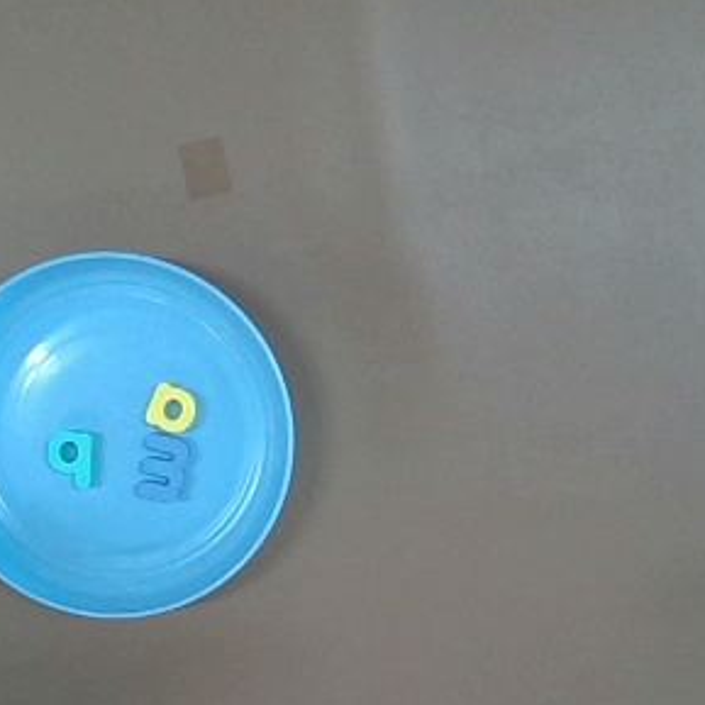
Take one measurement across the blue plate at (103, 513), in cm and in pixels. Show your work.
True span ~ 19.7 cm
Edges: (110, 254), (110, 615)
Span in pixels = 615 - 254 = 361 px
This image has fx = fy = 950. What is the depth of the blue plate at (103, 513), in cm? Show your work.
Distance = focal length * true span / span in pixels = 950 * 19.7 / 361 = 51.8 cm
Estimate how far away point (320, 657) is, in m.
0.549
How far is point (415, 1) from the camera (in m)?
0.503
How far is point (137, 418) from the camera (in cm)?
52.6
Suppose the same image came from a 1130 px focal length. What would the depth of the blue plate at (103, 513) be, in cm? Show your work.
Distance = focal length * true span / span in pixels = 1130 * 19.7 / 361 = 61.7 cm
